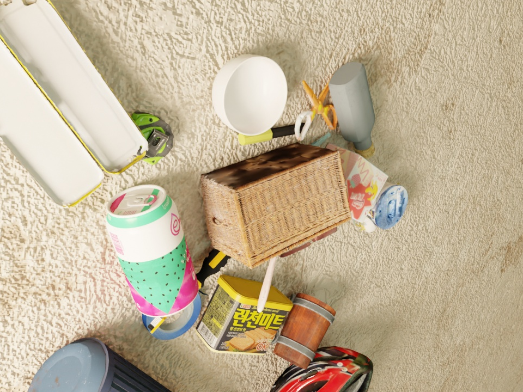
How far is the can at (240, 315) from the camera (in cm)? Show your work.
Opposite edges: (255, 281), (223, 352)
Real span ~ 12.7 cm
Span in the image = sqrt((255 - 223)**2 + (352 - 281)**2) = 78 px
Focal length ~ 500 px
Depth = focal length * real span / span in the image = 500 * 12.7 / 78 = 81.4 cm
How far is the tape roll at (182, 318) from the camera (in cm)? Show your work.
Opposite edges: (142, 322), (206, 295)
Real span ~ 10.5 cm
Span in the image = sqrt((206 - 142)**2 + (322 - 295)**2) = 69 px
Depth = focal length * real span / span in the image = 500 * 10.5 / 69 = 76.1 cm
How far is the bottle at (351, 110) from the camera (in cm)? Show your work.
Opposite edges: (345, 63), (365, 157)
Real span ~ 15.7 cm
Span in the image = sqrt((365 - 345)**2 + (157 - 63)**2) = 96 px
Depth = focal length * real span / span in the image = 500 * 15.7 / 96 = 81.8 cm
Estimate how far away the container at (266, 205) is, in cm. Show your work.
Opposite edges: (206, 226), (345, 179)
Real span ~ 21.2 cm
Span in the image = sqrt((345 - 206)**2 + (226 - 179)**2) = 147 px
Depth = focal length * real span / span in the image = 500 * 21.2 / 147 = 72.1 cm
